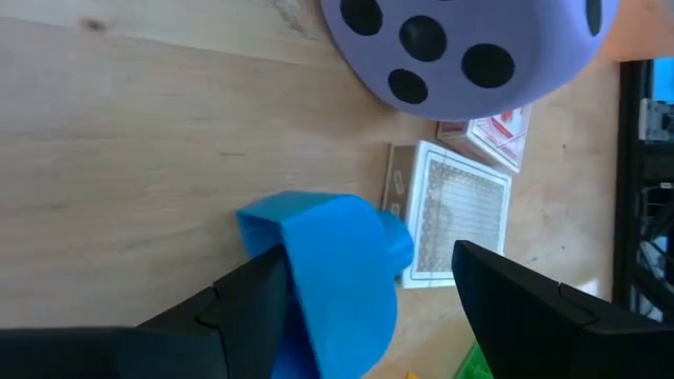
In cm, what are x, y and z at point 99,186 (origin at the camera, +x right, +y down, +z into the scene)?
(-6.8, -0.2, 9.5)

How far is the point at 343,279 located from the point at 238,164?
54mm

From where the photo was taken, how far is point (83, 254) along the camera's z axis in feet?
0.307

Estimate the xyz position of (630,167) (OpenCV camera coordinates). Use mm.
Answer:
(366, -31, 425)

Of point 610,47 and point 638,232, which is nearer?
point 610,47

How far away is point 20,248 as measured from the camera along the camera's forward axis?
8.5 centimetres

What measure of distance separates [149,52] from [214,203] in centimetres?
5.0

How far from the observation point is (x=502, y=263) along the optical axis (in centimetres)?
8.5

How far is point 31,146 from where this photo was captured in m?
0.086

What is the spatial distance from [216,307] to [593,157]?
43.5 cm

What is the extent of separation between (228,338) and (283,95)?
9.4 centimetres

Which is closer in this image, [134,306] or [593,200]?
[134,306]

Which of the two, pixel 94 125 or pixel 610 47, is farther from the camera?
pixel 610 47

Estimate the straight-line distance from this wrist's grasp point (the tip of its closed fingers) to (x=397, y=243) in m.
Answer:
0.031

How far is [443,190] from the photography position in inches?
6.51

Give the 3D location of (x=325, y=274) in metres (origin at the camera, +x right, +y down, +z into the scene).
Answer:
(-0.004, 0.025, 0.106)

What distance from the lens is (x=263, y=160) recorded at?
0.414 ft

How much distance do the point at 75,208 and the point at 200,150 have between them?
3.8 centimetres

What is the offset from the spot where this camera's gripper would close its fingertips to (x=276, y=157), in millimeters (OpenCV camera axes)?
(-34, -33, 20)

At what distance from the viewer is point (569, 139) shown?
0.321 meters

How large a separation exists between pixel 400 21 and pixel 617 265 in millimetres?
501

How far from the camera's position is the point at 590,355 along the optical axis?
0.054 metres

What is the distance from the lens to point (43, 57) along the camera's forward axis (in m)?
0.086

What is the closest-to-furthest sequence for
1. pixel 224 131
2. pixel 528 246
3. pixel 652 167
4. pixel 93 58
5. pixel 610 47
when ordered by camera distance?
pixel 93 58 < pixel 224 131 < pixel 528 246 < pixel 610 47 < pixel 652 167

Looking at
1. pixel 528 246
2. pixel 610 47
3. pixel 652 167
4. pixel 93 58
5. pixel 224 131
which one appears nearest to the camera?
pixel 93 58

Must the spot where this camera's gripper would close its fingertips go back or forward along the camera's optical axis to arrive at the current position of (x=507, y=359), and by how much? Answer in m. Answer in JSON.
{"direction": "back", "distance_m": 0.032}

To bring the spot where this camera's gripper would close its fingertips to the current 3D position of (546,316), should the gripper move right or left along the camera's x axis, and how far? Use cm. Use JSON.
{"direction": "right", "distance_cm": 2.9}
